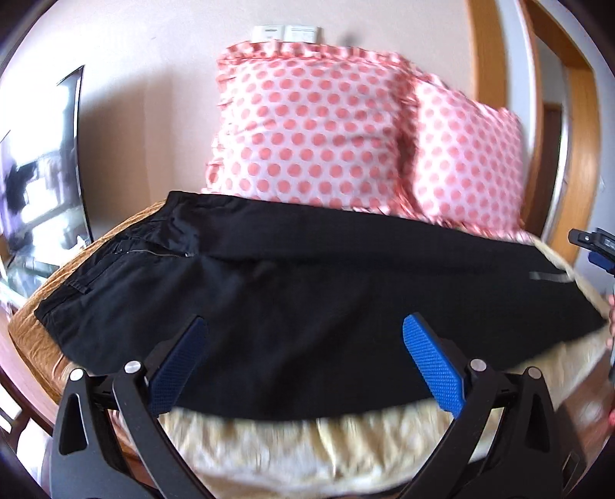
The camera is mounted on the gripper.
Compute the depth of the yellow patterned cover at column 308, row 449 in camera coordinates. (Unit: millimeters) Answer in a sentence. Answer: The yellow patterned cover at column 308, row 449 appears at a camera distance of 109 mm.
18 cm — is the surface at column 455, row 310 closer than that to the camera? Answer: No
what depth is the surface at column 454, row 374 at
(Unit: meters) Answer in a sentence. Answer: The surface at column 454, row 374 has a depth from the camera of 0.060 m.
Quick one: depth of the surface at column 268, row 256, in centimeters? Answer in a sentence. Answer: Looking through the camera, the surface at column 268, row 256 is about 29.0 cm away.
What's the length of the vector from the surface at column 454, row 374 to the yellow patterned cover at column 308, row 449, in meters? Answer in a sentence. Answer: The 3D distance between the surface at column 454, row 374 and the yellow patterned cover at column 308, row 449 comes to 0.108 m.
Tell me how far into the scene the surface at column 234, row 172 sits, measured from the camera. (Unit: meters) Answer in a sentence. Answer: The camera sees the surface at column 234, row 172 at a depth of 0.492 m.
